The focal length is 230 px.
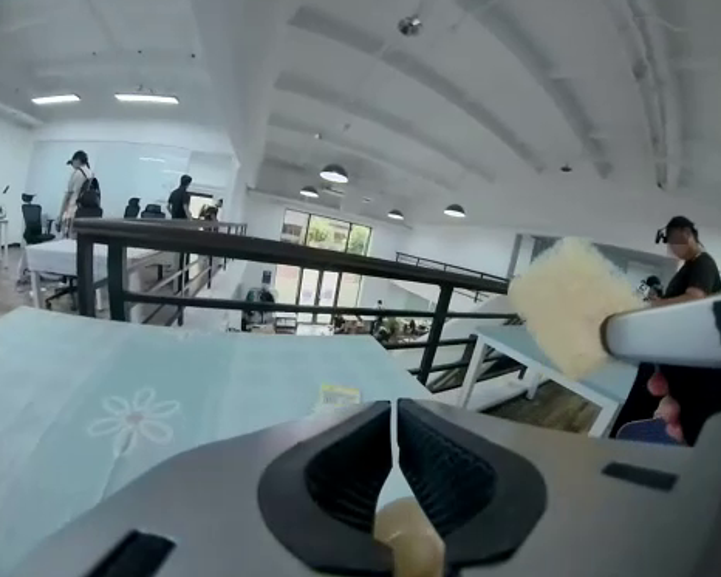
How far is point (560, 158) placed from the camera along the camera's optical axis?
3274 millimetres

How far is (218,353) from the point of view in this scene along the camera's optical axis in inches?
20.27

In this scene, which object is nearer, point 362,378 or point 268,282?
point 362,378

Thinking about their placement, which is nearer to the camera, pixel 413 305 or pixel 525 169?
pixel 525 169

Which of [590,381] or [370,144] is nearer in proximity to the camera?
[590,381]

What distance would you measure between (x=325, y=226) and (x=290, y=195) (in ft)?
4.420

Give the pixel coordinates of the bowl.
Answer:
(407,543)

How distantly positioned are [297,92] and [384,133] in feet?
6.424

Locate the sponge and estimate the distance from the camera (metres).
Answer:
(570, 305), 0.105 metres

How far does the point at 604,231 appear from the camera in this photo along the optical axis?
2.993 m

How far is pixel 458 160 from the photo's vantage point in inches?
187.74

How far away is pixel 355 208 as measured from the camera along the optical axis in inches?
266.63

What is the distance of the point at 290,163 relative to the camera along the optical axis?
20.144ft

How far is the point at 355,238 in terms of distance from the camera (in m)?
6.951

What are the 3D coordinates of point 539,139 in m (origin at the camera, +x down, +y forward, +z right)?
(-2.786, 3.086, 3.192)

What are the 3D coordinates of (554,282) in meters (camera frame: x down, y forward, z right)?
(-0.004, 0.112, 0.117)

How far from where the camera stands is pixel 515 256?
15.630 ft

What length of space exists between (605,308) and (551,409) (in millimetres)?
2426

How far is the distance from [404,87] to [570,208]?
13.188 feet
